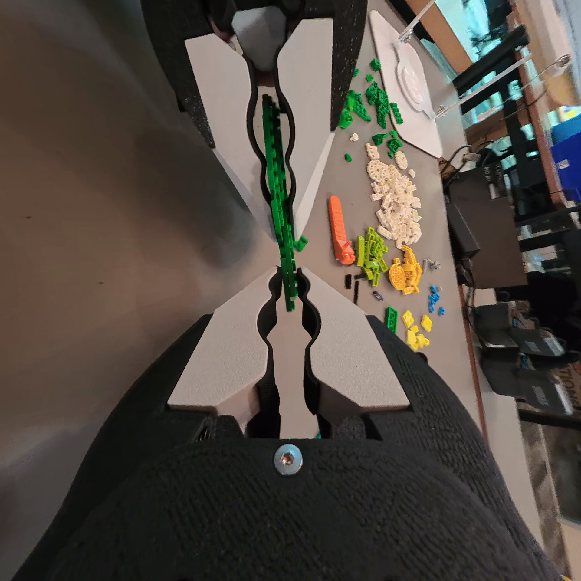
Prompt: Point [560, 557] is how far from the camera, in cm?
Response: Depth: 245.2cm.

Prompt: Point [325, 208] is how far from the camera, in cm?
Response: Depth: 25.2cm.

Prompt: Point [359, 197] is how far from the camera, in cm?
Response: Depth: 29.0cm.

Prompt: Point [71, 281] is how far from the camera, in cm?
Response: Depth: 12.7cm.

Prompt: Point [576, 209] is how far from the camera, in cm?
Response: Depth: 109.2cm.

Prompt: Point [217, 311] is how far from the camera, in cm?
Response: Depth: 9.8cm.

